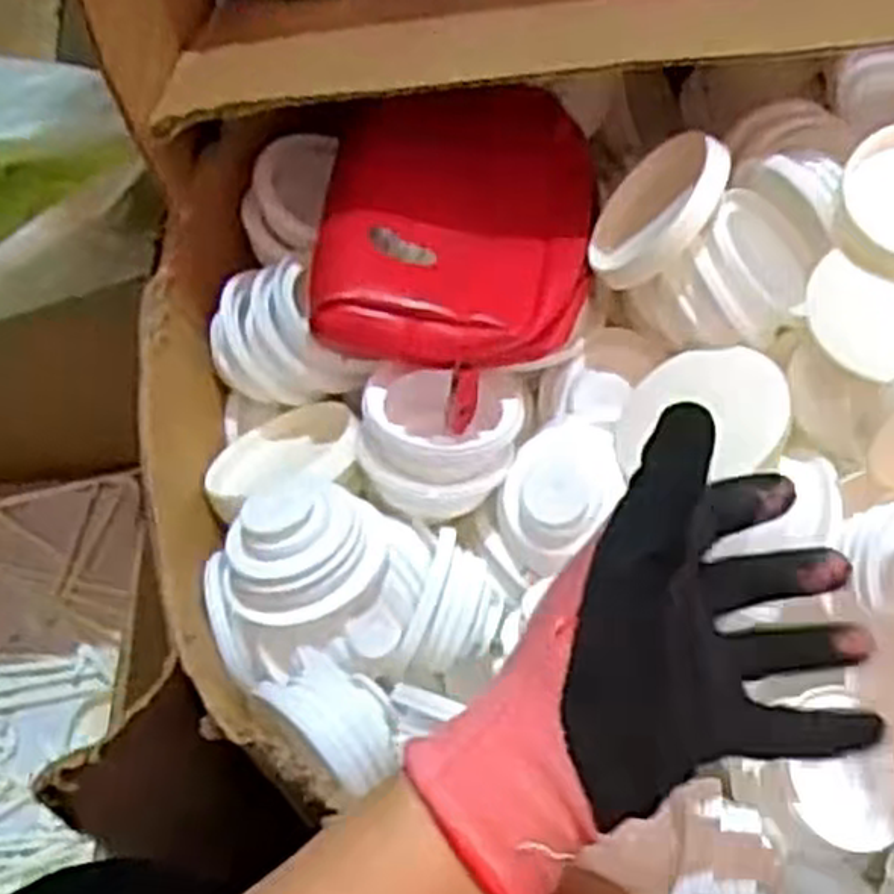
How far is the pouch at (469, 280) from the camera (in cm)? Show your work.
Edges: (450, 90), (452, 434)
Actual span ≈ 17.3 cm
Span in pixels = √((452 − 450)² + (434 − 90)²) = 344 px
Focal length ≈ 1090 px
Depth = focal length × actual span ÷ span in pixels = 1090 × 17.3 ÷ 344 = 54.8 cm
